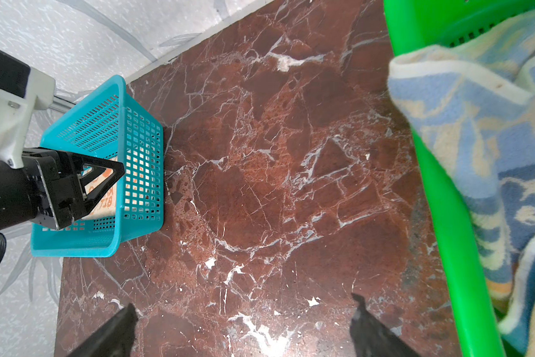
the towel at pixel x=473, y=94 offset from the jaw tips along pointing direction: 5.7 cm
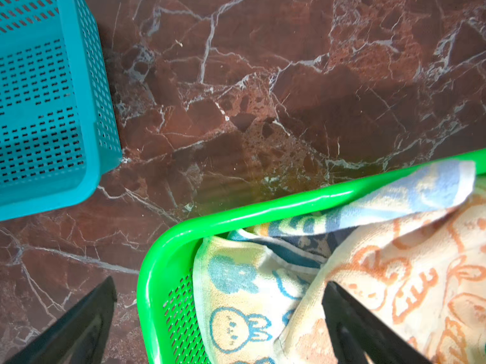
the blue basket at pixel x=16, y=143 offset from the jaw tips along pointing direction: 24.0 cm
